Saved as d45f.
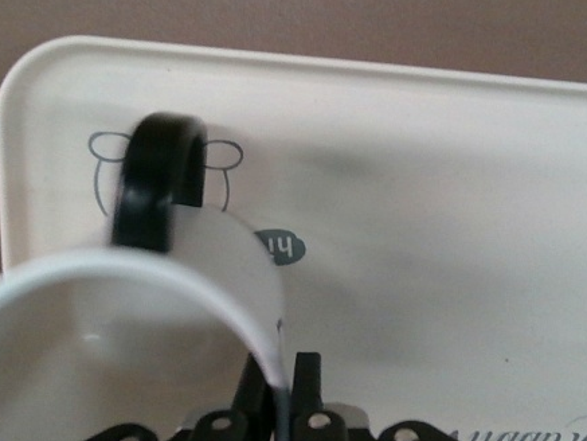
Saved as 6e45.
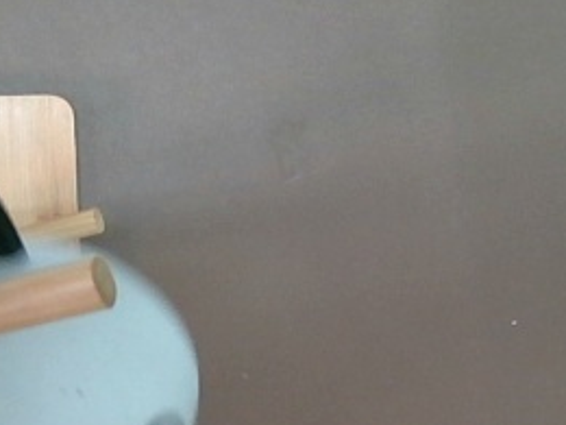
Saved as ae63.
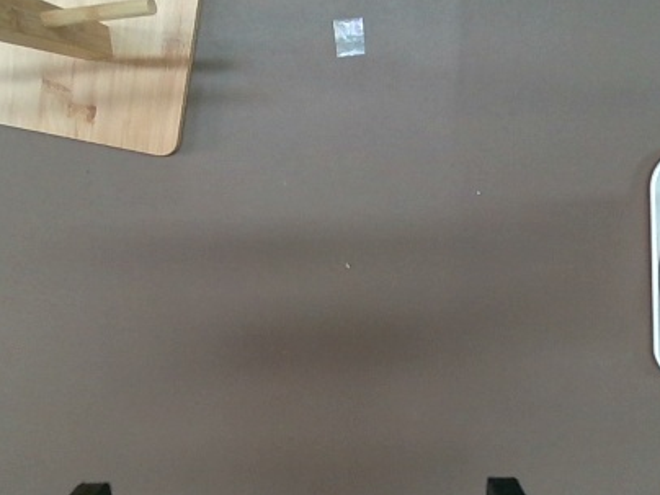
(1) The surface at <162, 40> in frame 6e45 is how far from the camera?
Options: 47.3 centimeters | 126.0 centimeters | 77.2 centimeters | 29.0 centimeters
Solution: 47.3 centimeters
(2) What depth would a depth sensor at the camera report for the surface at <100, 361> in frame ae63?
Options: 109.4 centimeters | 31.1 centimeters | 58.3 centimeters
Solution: 58.3 centimeters
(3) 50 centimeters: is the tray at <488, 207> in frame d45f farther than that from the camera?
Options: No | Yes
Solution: No
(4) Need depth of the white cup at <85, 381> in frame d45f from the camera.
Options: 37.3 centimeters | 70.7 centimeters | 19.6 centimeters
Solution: 19.6 centimeters
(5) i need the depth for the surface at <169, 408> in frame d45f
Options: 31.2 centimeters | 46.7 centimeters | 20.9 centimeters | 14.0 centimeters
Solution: 20.9 centimeters
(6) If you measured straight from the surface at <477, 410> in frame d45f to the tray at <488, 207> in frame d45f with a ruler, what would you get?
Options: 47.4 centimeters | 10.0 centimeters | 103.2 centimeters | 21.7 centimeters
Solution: 10.0 centimeters
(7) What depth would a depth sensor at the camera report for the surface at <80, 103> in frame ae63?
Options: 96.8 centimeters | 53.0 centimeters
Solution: 53.0 centimeters
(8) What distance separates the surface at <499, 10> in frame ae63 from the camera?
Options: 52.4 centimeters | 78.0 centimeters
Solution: 52.4 centimeters
